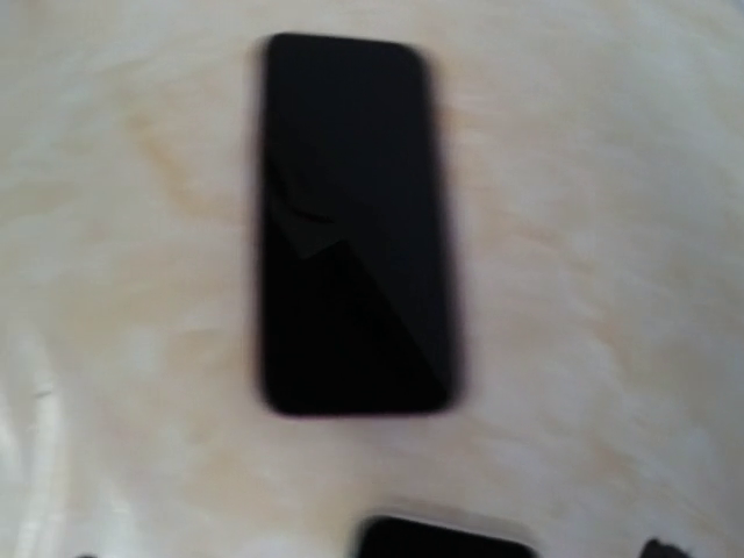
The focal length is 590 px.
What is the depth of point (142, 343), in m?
0.192
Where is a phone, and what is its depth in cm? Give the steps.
Position in the image: (357, 342)
Endpoints: (259, 225), (444, 221)
Size in pixels = √((444 - 259)² + (225 - 221)²) = 185 px
Actual size ≈ 6.9 cm
Distance = focal length · actual size / size in pixels = 590 · 6.9 / 185 = 22.0 cm
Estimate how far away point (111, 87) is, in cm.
21.2
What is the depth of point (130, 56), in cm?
21.7
